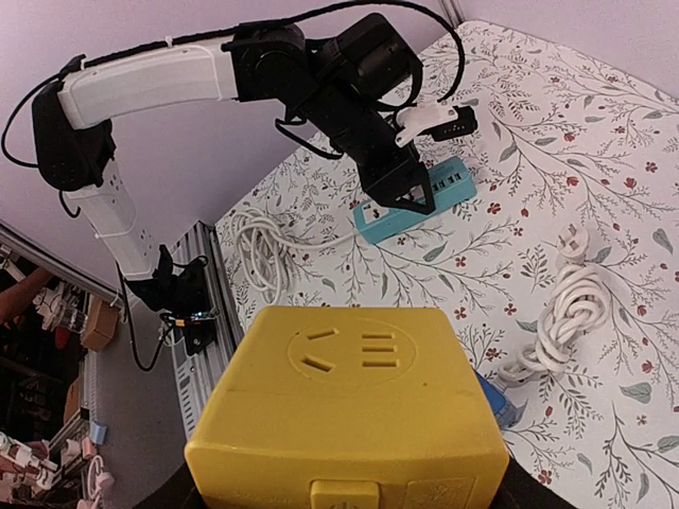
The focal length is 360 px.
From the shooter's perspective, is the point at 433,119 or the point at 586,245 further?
the point at 433,119

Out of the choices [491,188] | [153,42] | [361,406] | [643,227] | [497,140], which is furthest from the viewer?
[497,140]

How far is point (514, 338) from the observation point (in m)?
0.328

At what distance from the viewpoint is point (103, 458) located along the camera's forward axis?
569 mm

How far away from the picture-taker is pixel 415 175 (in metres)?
0.373

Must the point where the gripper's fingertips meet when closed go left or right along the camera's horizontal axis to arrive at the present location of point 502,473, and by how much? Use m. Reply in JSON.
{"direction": "right", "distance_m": 0.029}

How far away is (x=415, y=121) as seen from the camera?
359 mm

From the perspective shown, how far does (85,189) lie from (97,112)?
112mm

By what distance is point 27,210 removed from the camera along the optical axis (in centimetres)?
55.1

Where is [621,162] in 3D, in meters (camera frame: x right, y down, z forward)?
(0.337, -0.108, 0.336)

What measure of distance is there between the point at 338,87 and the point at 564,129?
31.1cm

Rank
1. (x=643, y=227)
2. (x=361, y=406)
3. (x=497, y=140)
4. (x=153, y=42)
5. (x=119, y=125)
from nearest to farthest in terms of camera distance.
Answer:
(x=361, y=406), (x=153, y=42), (x=643, y=227), (x=497, y=140), (x=119, y=125)

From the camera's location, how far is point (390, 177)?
36.8 cm

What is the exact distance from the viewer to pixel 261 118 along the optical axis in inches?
26.36

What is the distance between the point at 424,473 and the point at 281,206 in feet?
1.962

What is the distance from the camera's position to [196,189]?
711 millimetres

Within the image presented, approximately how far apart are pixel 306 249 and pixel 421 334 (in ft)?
1.492

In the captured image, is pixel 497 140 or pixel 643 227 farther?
pixel 497 140

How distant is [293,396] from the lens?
0.068m

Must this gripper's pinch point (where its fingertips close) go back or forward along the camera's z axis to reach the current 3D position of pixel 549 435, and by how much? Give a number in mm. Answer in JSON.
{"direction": "forward", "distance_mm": 171}

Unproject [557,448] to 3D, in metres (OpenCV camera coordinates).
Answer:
(0.195, 0.176, 0.254)

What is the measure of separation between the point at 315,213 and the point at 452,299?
0.271 metres

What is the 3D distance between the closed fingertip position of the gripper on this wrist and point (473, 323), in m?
0.299

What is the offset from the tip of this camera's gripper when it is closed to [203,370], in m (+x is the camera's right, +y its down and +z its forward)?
(-0.222, 0.136, 0.439)

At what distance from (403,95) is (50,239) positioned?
0.786m

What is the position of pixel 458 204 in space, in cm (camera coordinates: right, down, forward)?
(14.8, -6.1, 43.8)
